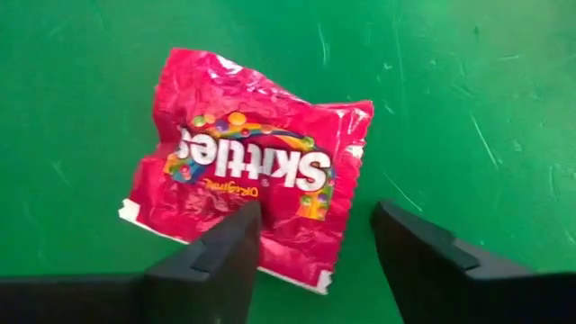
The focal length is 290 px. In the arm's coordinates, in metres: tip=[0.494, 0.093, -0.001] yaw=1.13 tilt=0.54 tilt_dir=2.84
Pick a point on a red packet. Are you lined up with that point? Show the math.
Red packet: at (247, 162)
Spot straight below the gripper: (321, 211)
Offset right in the image ≈ -0.027 m
Offset up in the image ≈ 0.017 m
Image right, in the arm's axes = (cos(yaw), sin(yaw)) = (cos(1.13), sin(1.13)) = (0.427, 0.904)
Image up, in the arm's axes = (-sin(yaw), cos(yaw)) = (-0.904, 0.427)
Move = offset right · image right + offset up · image up = -0.027 · (0.427, 0.904) + 0.017 · (-0.904, 0.427) = (-0.027, -0.017) m
Goal = tip + move = (0.494, 0.093) + (-0.027, -0.017) = (0.467, 0.076) m
Length of the move = √((-0.027)² + (-0.017)²) = 0.032 m
Lined up (within 0.02 m)? 0.032 ≥ 0.02, so no
